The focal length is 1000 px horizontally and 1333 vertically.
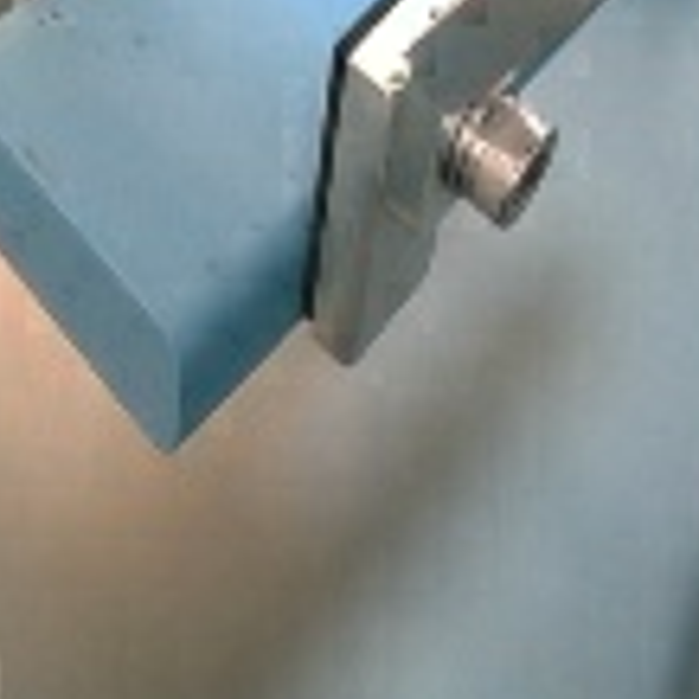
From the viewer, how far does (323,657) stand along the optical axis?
0.199 m

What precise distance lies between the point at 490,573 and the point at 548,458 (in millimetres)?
28

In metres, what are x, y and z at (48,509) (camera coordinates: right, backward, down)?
(-0.063, -0.202, 0.025)

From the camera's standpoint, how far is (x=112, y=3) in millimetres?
142

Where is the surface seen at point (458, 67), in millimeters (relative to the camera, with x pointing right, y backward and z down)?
(11, -113, -23)

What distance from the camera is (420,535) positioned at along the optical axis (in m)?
0.216

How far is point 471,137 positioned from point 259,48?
41mm

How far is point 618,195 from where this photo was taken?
27.7 centimetres

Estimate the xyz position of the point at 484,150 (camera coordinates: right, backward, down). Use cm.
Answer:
(1.4, -11.5, -1.6)

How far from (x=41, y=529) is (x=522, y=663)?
0.098m

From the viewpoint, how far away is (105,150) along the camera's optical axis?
0.129 m

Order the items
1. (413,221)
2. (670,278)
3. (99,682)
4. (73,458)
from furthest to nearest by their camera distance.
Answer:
(670,278), (73,458), (99,682), (413,221)

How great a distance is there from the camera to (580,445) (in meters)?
0.235

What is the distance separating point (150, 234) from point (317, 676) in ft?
0.312

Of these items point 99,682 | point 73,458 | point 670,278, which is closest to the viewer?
point 99,682

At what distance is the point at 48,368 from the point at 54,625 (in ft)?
0.159

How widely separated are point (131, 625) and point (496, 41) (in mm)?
119

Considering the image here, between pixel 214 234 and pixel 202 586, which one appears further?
pixel 202 586

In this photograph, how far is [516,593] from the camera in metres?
0.214

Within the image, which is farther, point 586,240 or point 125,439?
point 586,240

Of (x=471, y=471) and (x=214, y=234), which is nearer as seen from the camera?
(x=214, y=234)

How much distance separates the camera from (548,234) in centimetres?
26.6

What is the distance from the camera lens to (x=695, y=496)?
0.766ft
